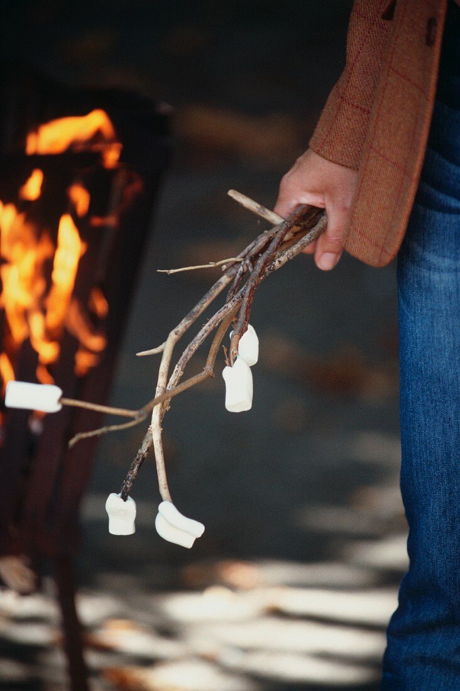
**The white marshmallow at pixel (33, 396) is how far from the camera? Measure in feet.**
3.0 feet.

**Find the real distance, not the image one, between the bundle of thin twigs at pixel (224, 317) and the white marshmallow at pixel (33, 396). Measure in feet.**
0.6 feet.

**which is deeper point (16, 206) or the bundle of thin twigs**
Point (16, 206).

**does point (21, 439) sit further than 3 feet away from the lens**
Yes.

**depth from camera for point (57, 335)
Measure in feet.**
4.8 feet.

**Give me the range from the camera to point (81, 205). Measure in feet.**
4.8 feet.

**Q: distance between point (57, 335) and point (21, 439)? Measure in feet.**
0.5 feet.

